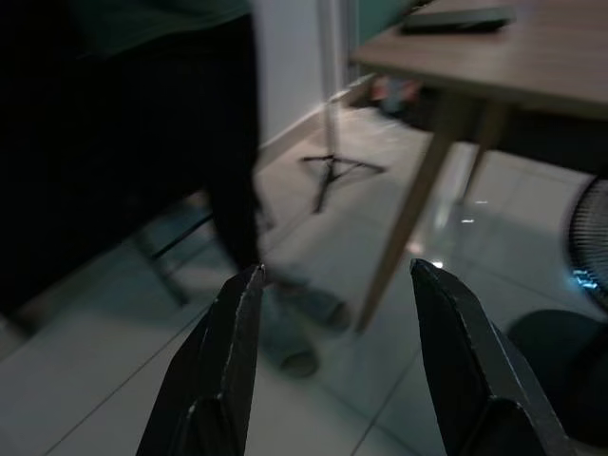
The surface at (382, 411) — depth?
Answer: 83.8 cm
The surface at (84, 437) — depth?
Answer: 83.3 cm
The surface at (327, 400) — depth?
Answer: 86.3 cm
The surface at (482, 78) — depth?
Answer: 46.7 cm
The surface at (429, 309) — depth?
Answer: 9.1 cm
